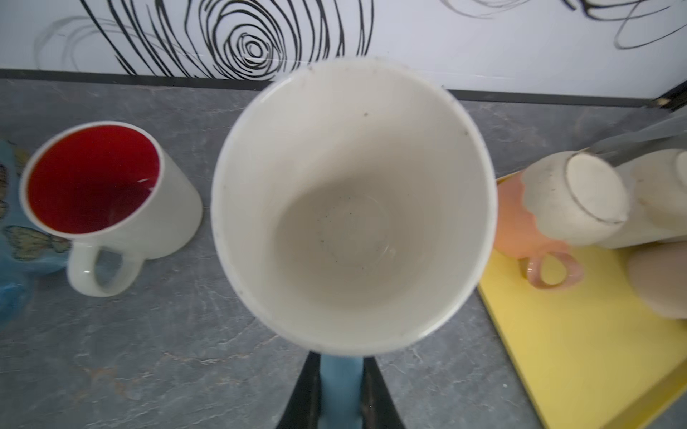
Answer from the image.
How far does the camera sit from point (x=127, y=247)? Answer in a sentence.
It's 18.3 cm away.
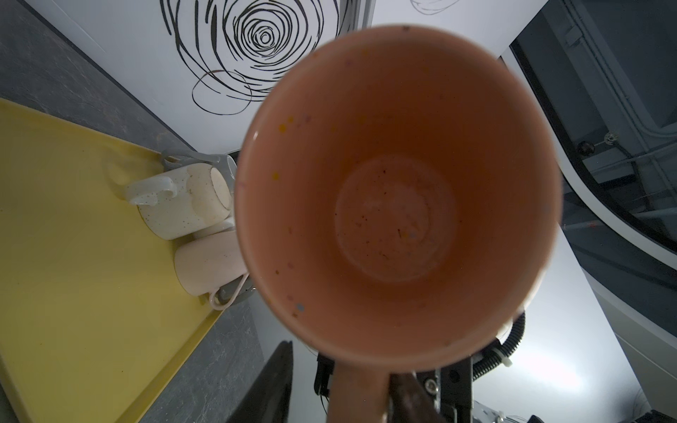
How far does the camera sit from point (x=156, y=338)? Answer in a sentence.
It's 27.0 cm away.
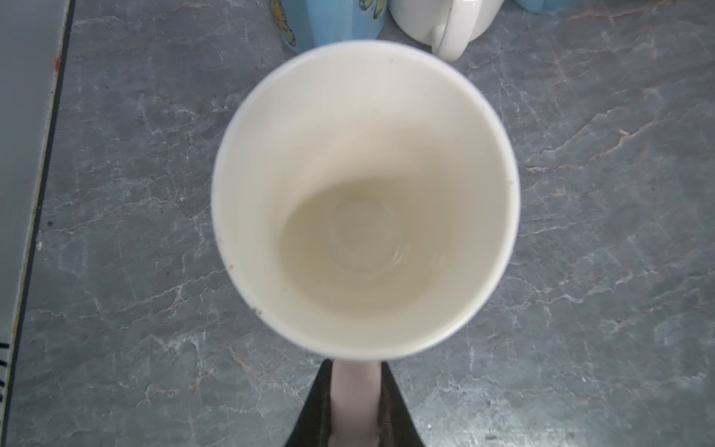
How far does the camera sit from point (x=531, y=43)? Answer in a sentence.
It's 18.9 cm away.
